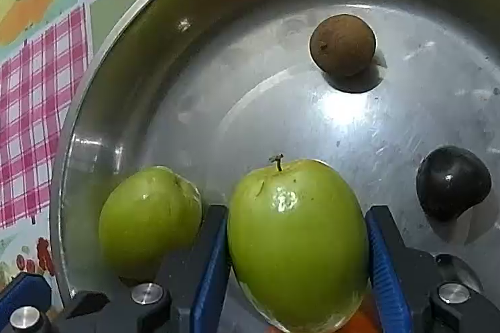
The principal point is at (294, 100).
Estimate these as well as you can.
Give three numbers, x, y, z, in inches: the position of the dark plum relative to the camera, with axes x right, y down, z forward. (2.0, 0.9, 5.0)
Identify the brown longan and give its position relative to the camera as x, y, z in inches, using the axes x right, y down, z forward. (0.7, -1.0, 6.0)
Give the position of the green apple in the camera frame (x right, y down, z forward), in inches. (0.0, 1.2, 3.7)
